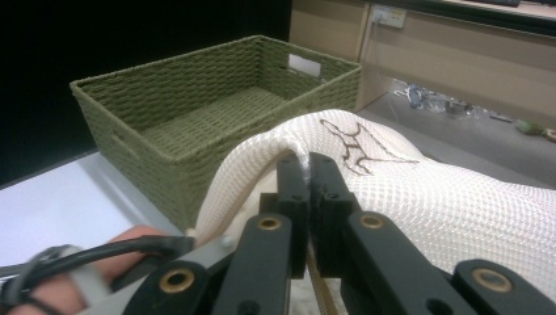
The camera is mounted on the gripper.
[request] Range to the point at (504, 134)?
A) 259.1 cm B) 162.8 cm
[reply] B
[request] Which sits further from the lens, the point at (39, 229) or the point at (399, 55)?
A) the point at (399, 55) B) the point at (39, 229)
[reply] A
[request] Camera distance of the point at (118, 49)?
A) 118.9 cm B) 82.5 cm
[reply] B
[request] Depth to the point at (471, 71), please.
A) 236.8 cm B) 34.9 cm C) 66.1 cm D) 125.1 cm
[reply] D
[request] Could you check if the point at (16, 55) is closer to the camera than 100 cm?
A) No B) Yes
[reply] B
[request] What distance separates the point at (278, 251) from the camera?
A) 6.2 cm B) 2.8 cm
[reply] A
[request] Please determine how far apart the point at (118, 49) and the point at (471, 71) are.
A) 549.0 cm B) 276.5 cm C) 139.3 cm
[reply] C
